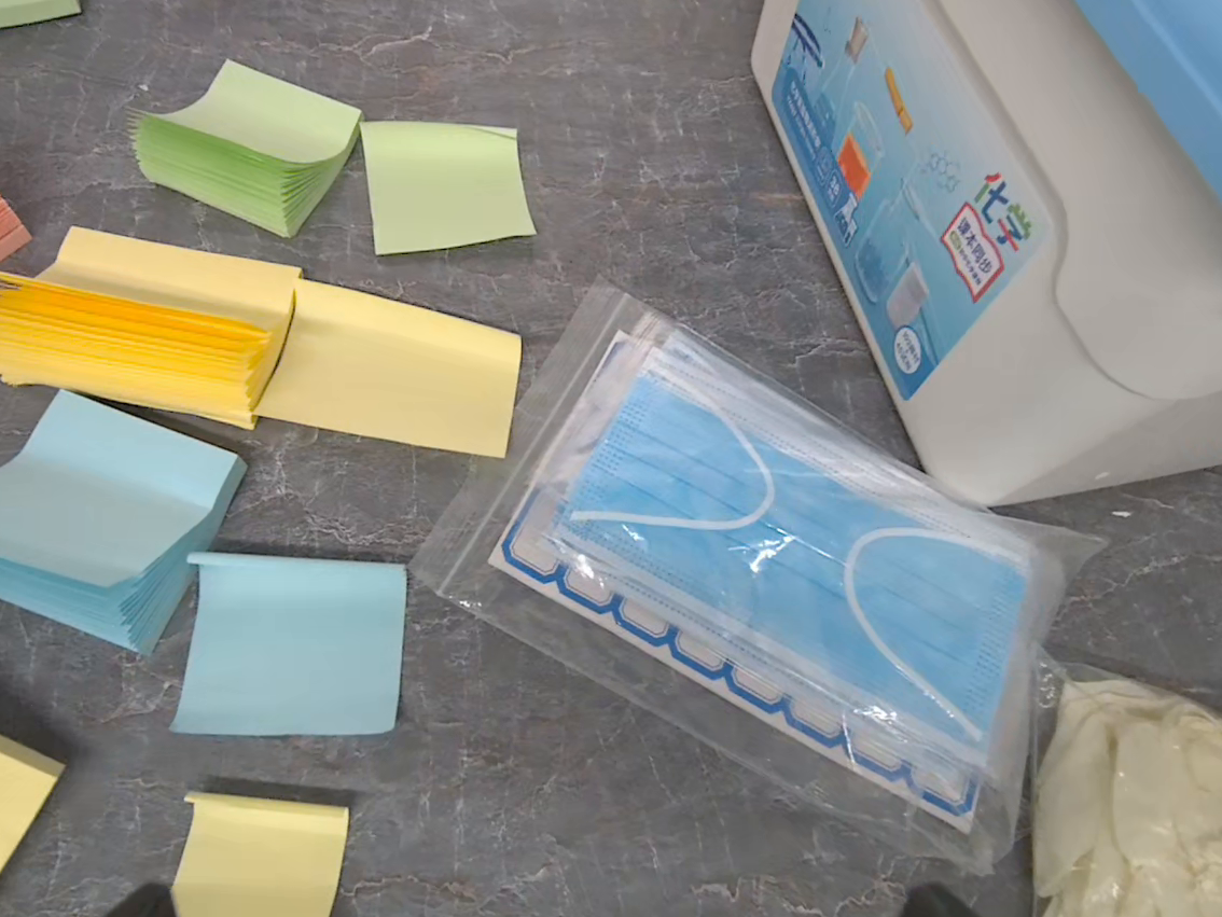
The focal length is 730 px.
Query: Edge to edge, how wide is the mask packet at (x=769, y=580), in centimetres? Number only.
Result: 14.4
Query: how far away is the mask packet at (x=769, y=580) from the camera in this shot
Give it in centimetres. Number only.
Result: 29.3
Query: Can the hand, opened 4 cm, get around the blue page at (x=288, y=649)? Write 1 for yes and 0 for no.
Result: 0
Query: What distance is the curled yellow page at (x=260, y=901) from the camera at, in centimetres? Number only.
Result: 24.2
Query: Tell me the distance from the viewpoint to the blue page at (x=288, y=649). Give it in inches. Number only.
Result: 10.8
